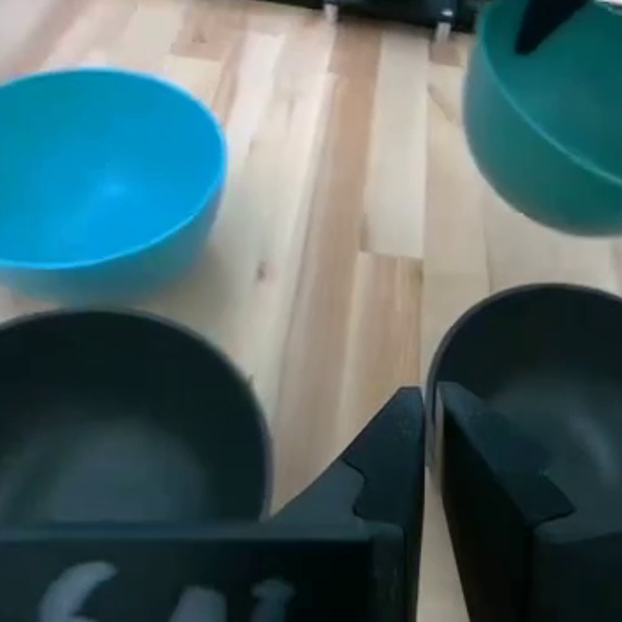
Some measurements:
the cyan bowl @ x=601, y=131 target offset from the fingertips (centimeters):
right: 12.4, then up: 4.1, then forward: 25.6
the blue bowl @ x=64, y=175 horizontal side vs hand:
left
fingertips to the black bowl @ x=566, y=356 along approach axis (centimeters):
18.1
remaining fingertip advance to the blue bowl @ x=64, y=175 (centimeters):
25.2
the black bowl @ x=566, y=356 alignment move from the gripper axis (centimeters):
right: 9.2, then down: 7.1
